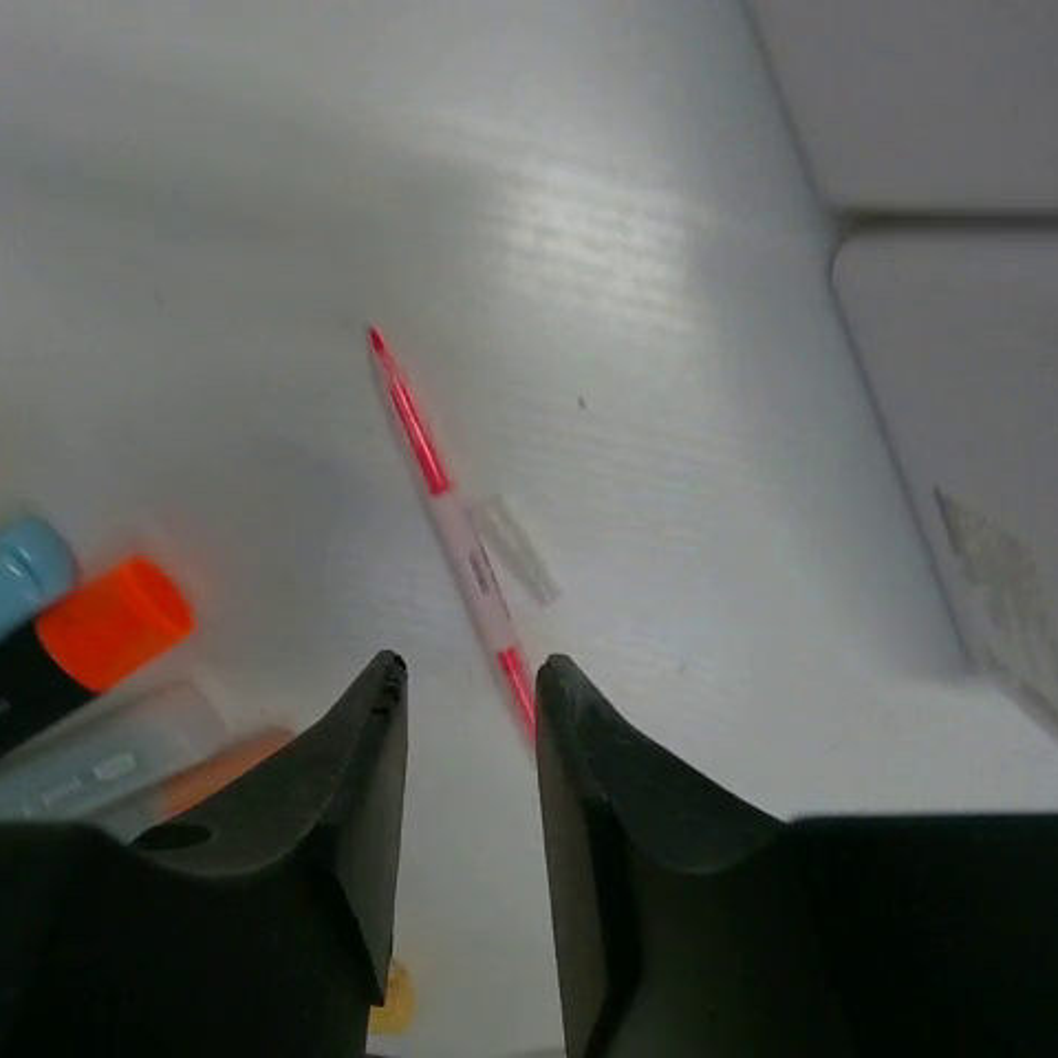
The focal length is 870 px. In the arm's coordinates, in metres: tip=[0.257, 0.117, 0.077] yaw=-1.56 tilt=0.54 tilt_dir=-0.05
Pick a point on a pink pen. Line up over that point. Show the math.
Pink pen: at (450, 516)
Going straight down, the gripper lands at: (460, 519)
Offset right in the picture ≈ -0.003 m
Offset up in the picture ≈ 0.001 m
Picture right, in the arm's axes = (cos(yaw), sin(yaw)) = (cos(-1.56), sin(-1.56)) = (0.011, -1.000)
Picture up, in the arm's axes = (-sin(yaw), cos(yaw)) = (1.000, 0.011)
Move = offset right × picture right + offset up × picture up = -0.003 × (0.011, -1.000) + 0.001 × (1.000, 0.011) = (0.001, 0.003) m
Target = tip + move = (0.257, 0.117) + (0.001, 0.003) = (0.258, 0.120) m
Distance to move = √(0.001² + 0.003²) = 0.003 m
Lined up before the move (within 0.02 m)? 0.003 < 0.02, so yes
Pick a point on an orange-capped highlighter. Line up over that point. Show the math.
Orange-capped highlighter: at (111, 627)
Going straight down, the gripper lands at: (460, 519)
Offset right in the picture ≈ -0.092 m
Offset up in the picture ≈ -0.023 m
Picture right, in the arm's axes = (cos(yaw), sin(yaw)) = (cos(-1.56), sin(-1.56)) = (0.011, -1.000)
Picture up, in the arm's axes = (-sin(yaw), cos(yaw)) = (1.000, 0.011)
Move = offset right × picture right + offset up × picture up = -0.092 × (0.011, -1.000) + (-0.023) × (1.000, 0.011) = (-0.024, 0.092) m
Target = tip + move = (0.257, 0.117) + (-0.024, 0.092) = (0.233, 0.209) m
Distance to move = √((-0.024)² + 0.092²) = 0.095 m
Lined up before the move (within 0.02 m)? 0.095 ≥ 0.02, so no
